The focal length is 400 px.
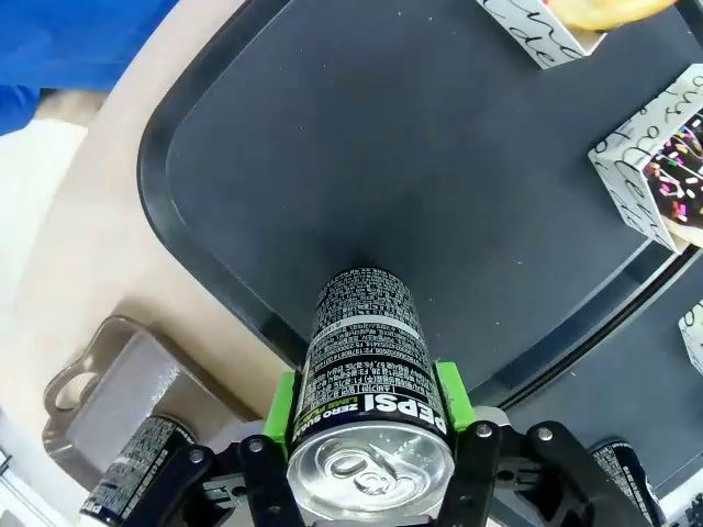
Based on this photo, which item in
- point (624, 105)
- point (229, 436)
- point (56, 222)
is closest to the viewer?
point (624, 105)

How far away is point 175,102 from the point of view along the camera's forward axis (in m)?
0.186

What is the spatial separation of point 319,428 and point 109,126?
217mm

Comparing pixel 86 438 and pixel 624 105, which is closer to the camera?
pixel 624 105

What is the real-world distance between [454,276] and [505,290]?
0.106ft

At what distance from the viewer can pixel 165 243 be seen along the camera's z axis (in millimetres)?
214

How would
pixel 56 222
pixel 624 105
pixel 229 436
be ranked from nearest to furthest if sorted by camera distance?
pixel 624 105 < pixel 56 222 < pixel 229 436

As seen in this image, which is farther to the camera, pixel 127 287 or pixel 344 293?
pixel 127 287

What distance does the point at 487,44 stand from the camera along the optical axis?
167 millimetres

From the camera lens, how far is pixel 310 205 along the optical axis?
8.14 inches

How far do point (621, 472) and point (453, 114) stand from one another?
10.85 inches

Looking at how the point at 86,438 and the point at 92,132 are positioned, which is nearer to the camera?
the point at 92,132

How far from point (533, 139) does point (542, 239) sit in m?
0.055

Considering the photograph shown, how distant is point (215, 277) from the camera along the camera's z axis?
22.5 centimetres

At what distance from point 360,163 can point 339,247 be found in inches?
1.86

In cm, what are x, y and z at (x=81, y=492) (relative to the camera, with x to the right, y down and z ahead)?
(-35.0, 26.3, 36.3)

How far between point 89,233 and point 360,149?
0.618ft

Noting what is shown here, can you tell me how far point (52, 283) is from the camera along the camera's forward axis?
242 millimetres

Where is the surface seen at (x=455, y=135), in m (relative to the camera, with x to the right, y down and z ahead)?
(0.048, -0.075, 0.187)

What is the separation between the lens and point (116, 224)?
22.0 cm

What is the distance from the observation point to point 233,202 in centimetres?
20.9

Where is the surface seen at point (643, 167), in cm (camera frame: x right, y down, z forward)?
(12.6, -5.2, 14.0)

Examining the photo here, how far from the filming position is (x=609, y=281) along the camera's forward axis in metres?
0.210
